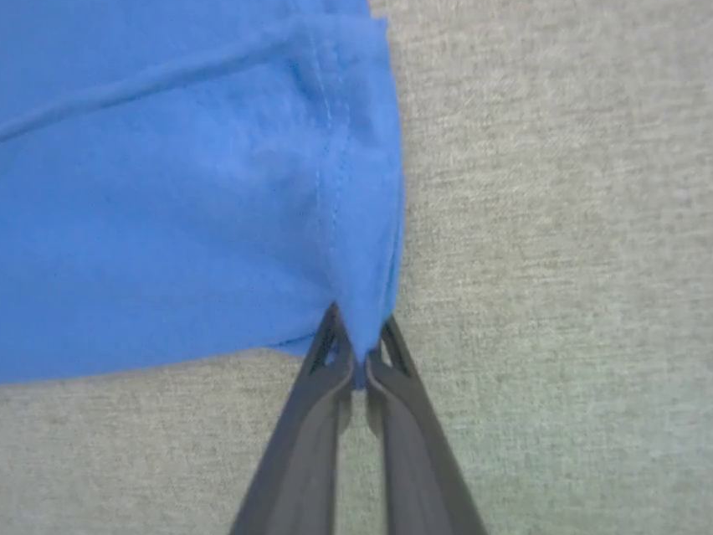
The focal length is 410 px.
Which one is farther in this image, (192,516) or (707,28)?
(192,516)

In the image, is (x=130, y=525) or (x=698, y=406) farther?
(x=130, y=525)

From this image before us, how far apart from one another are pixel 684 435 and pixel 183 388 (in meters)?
0.13

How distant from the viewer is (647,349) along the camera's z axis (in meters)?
0.10

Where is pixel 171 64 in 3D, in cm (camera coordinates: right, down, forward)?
(-4.8, -5.3, 10.8)

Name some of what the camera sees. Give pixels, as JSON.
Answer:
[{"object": "garment", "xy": [99, 251]}]

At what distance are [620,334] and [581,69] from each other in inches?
2.56

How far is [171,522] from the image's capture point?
0.13 meters

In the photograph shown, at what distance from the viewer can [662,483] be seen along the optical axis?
105mm

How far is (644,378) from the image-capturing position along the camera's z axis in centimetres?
10.4

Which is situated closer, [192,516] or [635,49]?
[635,49]

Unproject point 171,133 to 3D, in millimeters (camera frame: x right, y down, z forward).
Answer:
(-49, -35, 109)

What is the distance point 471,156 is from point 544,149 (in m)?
0.02

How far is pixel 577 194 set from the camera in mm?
103

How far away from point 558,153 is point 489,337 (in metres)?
0.05

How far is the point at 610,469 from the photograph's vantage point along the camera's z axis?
10.7cm

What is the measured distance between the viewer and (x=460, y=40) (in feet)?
0.34

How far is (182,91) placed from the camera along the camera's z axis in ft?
0.36
